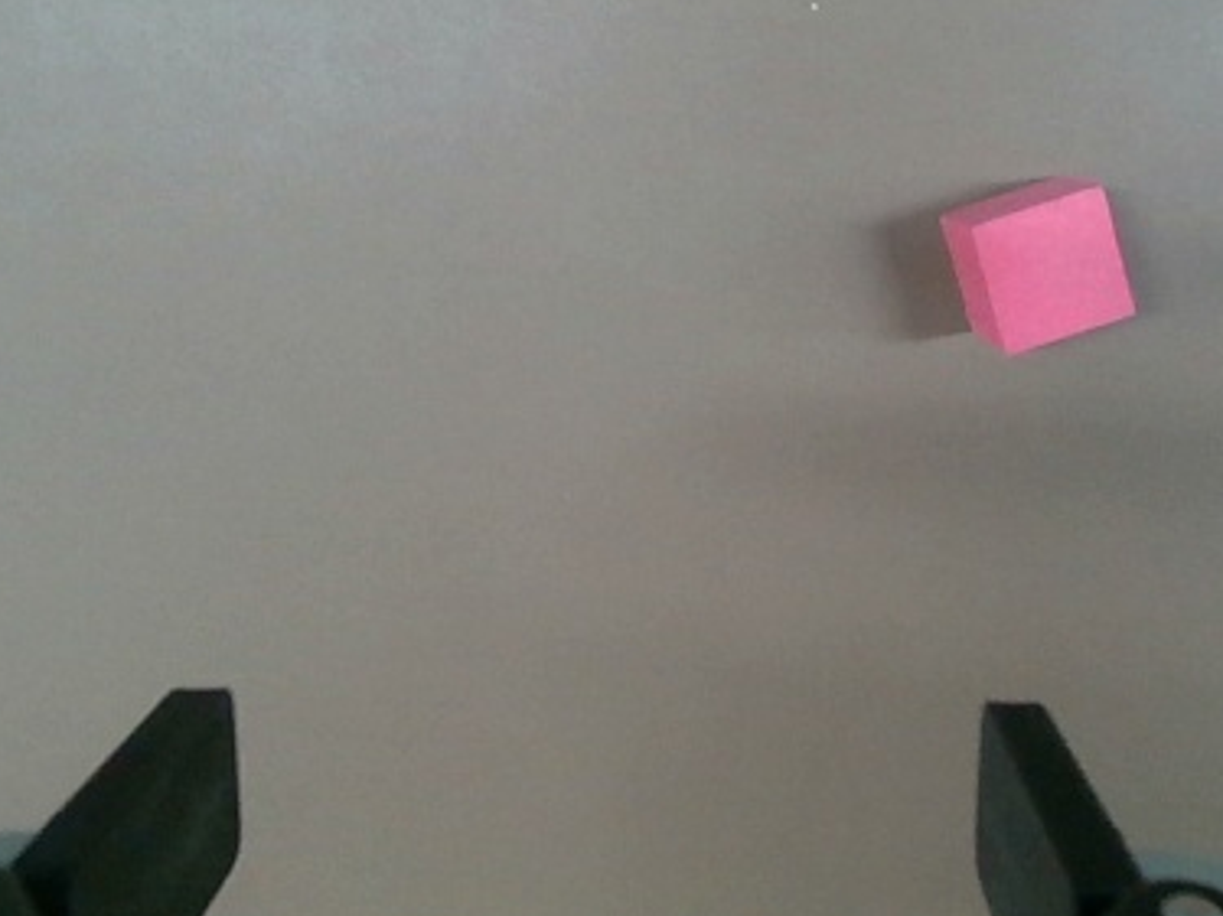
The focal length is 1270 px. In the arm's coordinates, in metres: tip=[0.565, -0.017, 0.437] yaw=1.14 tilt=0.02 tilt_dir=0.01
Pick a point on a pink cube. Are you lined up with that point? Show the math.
Pink cube: pixel (1041, 262)
Going straight down, the gripper lands at: (660, 326)
Gap right in the picture ≈ 0.165 m
Gap up in the picture ≈ 0.033 m
Picture right, in the arm's axes = (cos(yaw), sin(yaw)) = (cos(1.14), sin(1.14)) = (0.418, 0.909)
Picture up, in the arm's axes = (-sin(yaw), cos(yaw)) = (-0.909, 0.418)
Move = gap right * picture right + gap up * picture up = 0.165 * (0.418, 0.909) + 0.033 * (-0.909, 0.418) = (0.039, 0.164) m
Goal = tip + move = (0.565, -0.017) + (0.039, 0.164) = (0.604, 0.147) m
Distance to move = sqrt(0.039^2 + 0.164^2) = 0.169 m
Lined up (within 0.02 m)? 0.169 >= 0.02, so no
